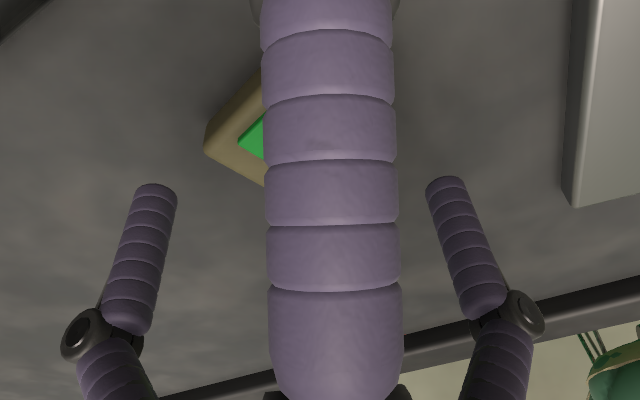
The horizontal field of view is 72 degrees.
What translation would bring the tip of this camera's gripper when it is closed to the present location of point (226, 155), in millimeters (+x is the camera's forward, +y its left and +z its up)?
(27, 29, -6)

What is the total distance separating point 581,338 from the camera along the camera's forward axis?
0.634 meters

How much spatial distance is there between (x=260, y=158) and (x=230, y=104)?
0.070ft

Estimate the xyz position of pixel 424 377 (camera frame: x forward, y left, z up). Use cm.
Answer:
(165.3, -39.5, -67.1)

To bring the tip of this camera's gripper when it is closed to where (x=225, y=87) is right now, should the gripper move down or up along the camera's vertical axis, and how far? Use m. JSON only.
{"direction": "up", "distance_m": 0.018}

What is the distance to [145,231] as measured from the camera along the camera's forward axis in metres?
0.130

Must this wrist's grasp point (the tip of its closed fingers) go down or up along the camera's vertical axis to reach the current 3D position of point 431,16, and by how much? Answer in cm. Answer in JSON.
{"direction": "up", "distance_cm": 3.7}

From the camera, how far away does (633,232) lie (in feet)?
0.785

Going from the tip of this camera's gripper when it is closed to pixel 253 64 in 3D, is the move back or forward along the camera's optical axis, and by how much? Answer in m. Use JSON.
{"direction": "forward", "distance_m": 0.020}

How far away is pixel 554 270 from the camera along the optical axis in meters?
0.266

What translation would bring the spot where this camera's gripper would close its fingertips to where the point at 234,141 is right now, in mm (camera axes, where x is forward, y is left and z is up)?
(22, 25, -2)

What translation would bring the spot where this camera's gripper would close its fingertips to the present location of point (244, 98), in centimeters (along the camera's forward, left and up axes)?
(1.5, 2.0, 1.2)

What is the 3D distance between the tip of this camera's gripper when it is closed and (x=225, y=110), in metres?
0.039

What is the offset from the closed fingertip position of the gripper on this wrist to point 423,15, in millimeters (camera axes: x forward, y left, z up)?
(10, -38, 37)

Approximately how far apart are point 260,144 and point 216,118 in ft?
0.070

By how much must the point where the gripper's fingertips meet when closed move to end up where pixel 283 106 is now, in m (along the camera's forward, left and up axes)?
(-0.088, -0.001, -0.013)

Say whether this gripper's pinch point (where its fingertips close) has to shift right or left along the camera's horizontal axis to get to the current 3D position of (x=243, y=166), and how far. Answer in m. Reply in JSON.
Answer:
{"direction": "left", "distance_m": 0.023}

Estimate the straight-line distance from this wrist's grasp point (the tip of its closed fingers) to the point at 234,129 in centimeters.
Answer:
3.0

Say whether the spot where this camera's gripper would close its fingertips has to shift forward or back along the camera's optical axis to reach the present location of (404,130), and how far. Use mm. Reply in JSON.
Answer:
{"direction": "forward", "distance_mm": 46}

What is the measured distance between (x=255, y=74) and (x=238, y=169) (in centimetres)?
3.6
